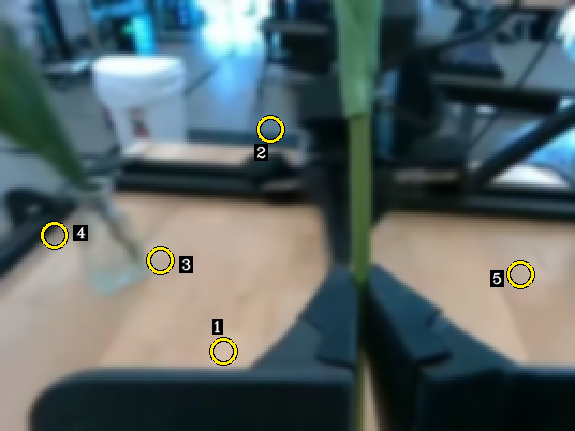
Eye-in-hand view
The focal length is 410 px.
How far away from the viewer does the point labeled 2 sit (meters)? 2.974 m
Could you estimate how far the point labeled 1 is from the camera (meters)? 0.365 m
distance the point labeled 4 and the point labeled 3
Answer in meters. 0.150 m
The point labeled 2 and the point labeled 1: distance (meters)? 2.716 m
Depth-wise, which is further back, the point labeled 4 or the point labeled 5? the point labeled 4
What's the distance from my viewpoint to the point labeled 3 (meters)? 0.475 m
